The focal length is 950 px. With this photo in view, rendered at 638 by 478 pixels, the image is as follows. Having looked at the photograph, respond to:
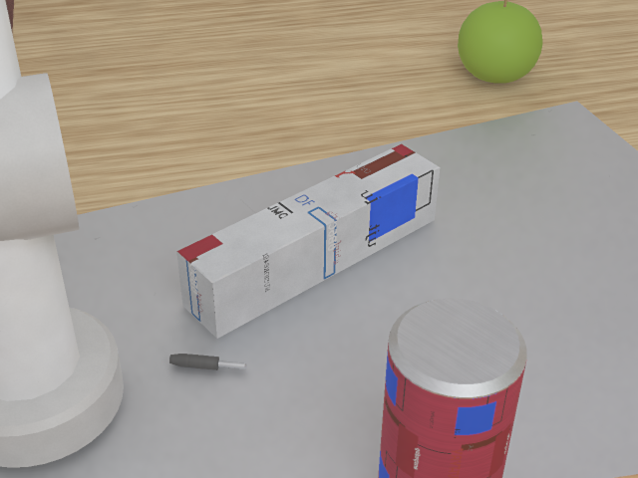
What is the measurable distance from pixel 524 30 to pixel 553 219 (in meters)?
0.206

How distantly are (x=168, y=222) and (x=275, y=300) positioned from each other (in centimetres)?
12.6

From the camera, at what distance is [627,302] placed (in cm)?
65.5

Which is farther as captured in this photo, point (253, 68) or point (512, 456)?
point (253, 68)

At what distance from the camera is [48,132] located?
0.444 m

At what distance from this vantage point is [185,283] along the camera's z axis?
62.7 centimetres

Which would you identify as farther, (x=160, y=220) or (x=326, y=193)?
(x=160, y=220)

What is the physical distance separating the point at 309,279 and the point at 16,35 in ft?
1.586

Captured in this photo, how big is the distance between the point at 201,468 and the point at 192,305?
0.126m

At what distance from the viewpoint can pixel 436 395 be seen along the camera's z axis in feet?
1.423

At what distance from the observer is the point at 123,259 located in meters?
0.687

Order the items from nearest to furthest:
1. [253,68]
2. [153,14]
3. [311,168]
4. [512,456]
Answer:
[512,456], [311,168], [253,68], [153,14]

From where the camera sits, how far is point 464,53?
86.7 cm

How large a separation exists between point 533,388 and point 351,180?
0.638 ft

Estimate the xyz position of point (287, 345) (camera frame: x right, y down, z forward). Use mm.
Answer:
(-20, 69, 621)

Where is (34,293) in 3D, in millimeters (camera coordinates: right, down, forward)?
(-149, 28, 498)

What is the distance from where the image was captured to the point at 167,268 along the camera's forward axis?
0.679 m

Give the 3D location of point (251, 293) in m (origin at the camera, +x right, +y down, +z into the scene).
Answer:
(-0.044, 0.036, 0.623)

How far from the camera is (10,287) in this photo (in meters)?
0.487

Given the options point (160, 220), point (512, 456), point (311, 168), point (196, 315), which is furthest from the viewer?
point (311, 168)

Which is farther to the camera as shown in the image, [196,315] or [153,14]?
[153,14]

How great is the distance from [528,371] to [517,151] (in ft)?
0.831

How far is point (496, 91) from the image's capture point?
0.879 meters
